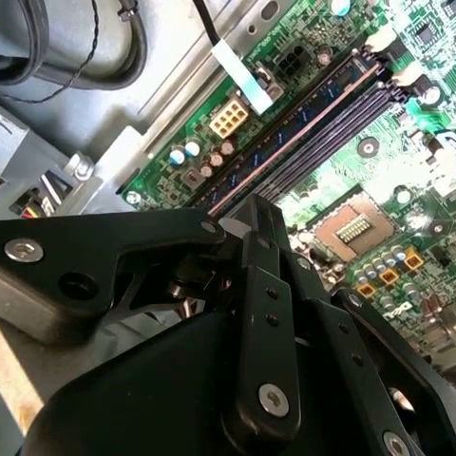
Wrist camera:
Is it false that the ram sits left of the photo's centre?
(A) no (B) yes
B
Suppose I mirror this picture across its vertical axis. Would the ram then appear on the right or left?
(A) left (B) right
A
